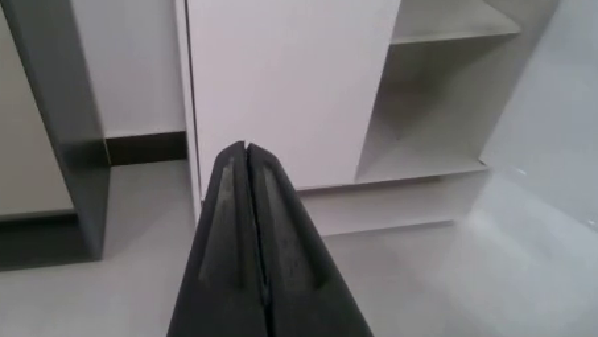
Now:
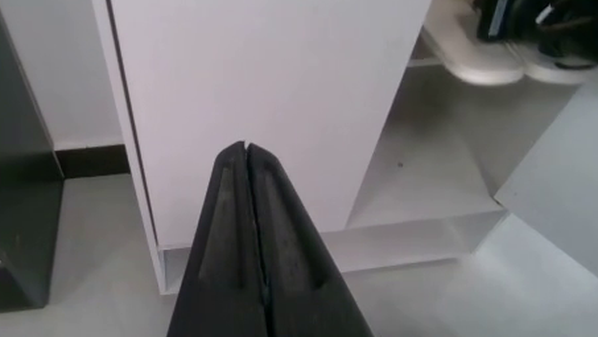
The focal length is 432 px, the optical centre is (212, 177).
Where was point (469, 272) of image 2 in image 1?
[466, 235]
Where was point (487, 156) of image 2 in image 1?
[471, 125]
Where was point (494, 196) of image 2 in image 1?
[479, 157]
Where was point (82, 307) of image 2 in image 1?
[132, 263]
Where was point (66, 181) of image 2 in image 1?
[112, 168]
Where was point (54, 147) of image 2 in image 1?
[105, 135]
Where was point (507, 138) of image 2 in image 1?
[485, 106]
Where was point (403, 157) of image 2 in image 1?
[401, 131]
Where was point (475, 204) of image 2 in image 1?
[464, 164]
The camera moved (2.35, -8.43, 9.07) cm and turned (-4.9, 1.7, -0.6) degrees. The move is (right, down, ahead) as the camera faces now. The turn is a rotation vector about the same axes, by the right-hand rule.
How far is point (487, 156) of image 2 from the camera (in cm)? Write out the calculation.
Match in image 1: (471, 125)
Lens distortion: small
With the camera's turn undone = (471, 125) rotated by (4.9, -1.7, 0.6) degrees = (458, 91)
Disparity in y = 91 - 156 = -65 px
Pixels from centre = 91 - 177 = -86 px
Depth = (focal length * move down - pixels from centre * move ahead) / disparity = (432 * (-8.43) - (-86) * 9.07) / (-65) = (-3641.76 - (-780.02)) / (-65) = -2861.74 / (-65) = 44.0 cm
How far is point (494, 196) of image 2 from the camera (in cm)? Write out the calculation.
Match in image 1: (479, 157)
Lens distortion: small
With the camera's turn undone = (479, 157) rotated by (4.9, -1.7, 0.6) degrees = (464, 123)
Disparity in y = 123 - 196 = -73 px
Pixels from centre = 123 - 177 = -54 px
Depth = (focal length * move down - pixels from centre * move ahead) / disparity = (432 * (-8.43) - (-54) * 9.07) / (-73) = (-3641.76 - (-489.78)) / (-73) = -3151.98 / (-73) = 43.2 cm
